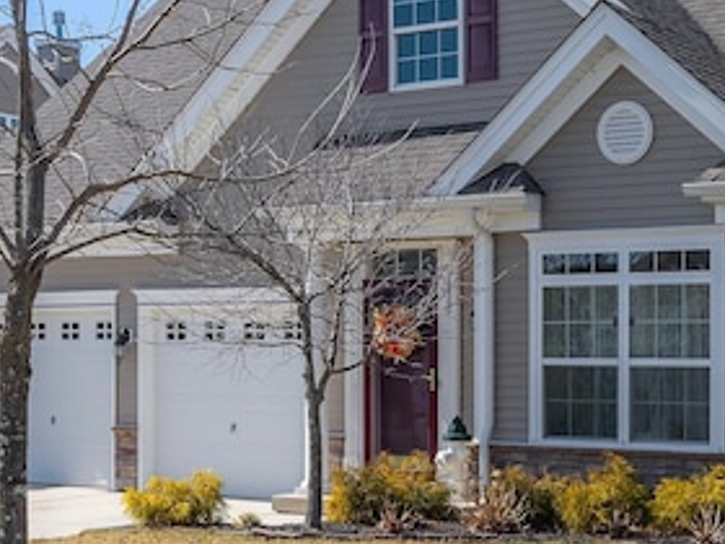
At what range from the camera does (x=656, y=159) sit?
14444 millimetres

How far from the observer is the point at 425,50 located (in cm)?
1745

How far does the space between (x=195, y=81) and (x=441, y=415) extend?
5.94 m

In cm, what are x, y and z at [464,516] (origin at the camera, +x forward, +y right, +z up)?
(1376, 90, -215)

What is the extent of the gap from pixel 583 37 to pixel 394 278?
2938 mm

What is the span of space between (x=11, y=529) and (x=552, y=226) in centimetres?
627

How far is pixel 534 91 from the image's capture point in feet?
48.8

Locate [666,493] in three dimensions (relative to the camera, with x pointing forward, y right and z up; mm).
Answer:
(13155, 2592, -1896)

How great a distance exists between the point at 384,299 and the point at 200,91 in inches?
137

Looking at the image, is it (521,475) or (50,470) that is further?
(50,470)

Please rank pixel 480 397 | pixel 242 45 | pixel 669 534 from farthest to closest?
pixel 242 45
pixel 480 397
pixel 669 534

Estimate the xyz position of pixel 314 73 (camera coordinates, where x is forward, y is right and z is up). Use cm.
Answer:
(1817, -55, 230)

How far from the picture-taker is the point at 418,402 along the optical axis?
16608 millimetres

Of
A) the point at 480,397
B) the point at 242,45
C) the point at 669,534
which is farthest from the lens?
the point at 242,45

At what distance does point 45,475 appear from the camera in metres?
20.3

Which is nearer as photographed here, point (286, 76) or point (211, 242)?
point (211, 242)

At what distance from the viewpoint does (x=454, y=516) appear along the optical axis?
14393 mm

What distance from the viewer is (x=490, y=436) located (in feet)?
51.0

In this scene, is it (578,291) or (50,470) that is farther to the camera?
(50,470)

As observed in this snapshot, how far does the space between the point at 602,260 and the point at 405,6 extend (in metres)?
4.36

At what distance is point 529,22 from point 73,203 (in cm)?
723

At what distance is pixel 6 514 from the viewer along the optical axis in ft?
36.0

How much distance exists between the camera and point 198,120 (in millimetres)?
18393
